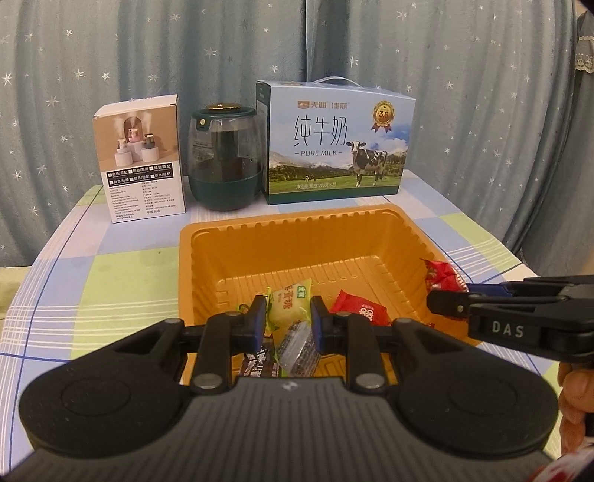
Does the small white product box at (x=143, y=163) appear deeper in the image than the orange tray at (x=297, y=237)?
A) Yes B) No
A
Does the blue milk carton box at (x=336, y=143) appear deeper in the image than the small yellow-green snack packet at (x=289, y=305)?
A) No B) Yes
B
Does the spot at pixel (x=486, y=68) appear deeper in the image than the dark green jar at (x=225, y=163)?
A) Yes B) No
A
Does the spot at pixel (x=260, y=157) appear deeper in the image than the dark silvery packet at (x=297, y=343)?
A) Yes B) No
A
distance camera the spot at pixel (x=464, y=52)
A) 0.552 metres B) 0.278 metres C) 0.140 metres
A
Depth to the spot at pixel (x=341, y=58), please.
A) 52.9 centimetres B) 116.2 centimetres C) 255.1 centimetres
A
